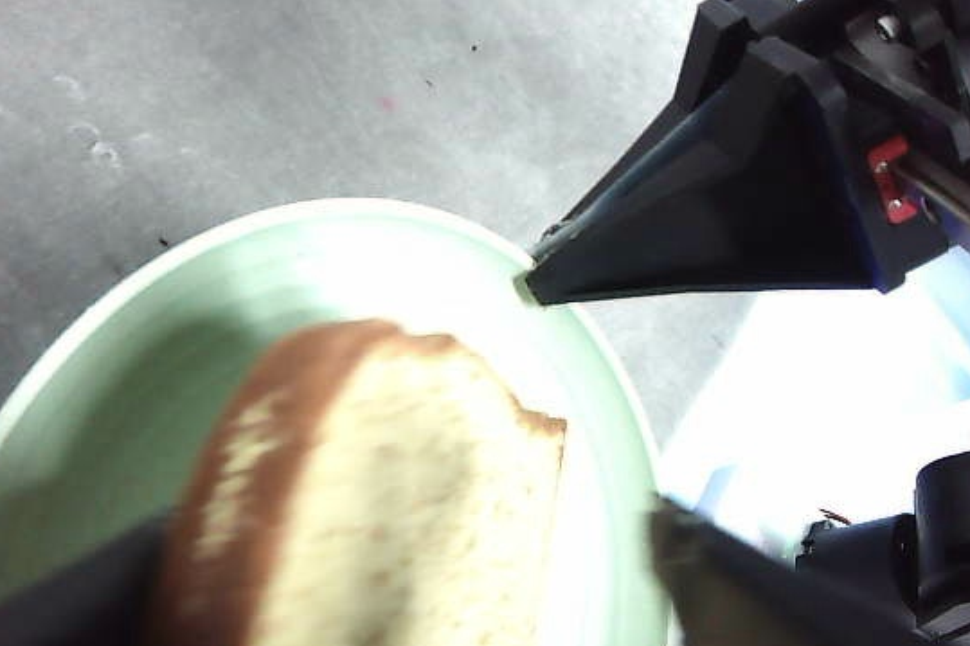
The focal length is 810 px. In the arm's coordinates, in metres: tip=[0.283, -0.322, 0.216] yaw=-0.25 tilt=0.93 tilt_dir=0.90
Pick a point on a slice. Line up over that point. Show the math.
Slice: pixel (377, 609)
Going straight down, the gripper lands at: (425, 522)
Gap right in the image ≈ -0.016 m
Gap up in the image ≈ -0.018 m
Image right, in the arm's axes = (cos(yaw), sin(yaw)) = (cos(-0.25), sin(-0.25)) = (0.969, -0.247)
Image up, in the arm's axes = (-sin(yaw), cos(yaw)) = (0.247, 0.969)
Move = gap right × image right + gap up × image up = -0.016 × (0.969, -0.247) + (-0.018) × (0.247, 0.969) = (-0.020, -0.013) m
New position = tip + move = (0.283, -0.322) + (-0.020, -0.013) = (0.263, -0.335) m
Length of the move = √((-0.020)² + (-0.013)²) = 0.024 m
Lined up before the move (within 0.02 m)? 0.024 ≥ 0.02, so no
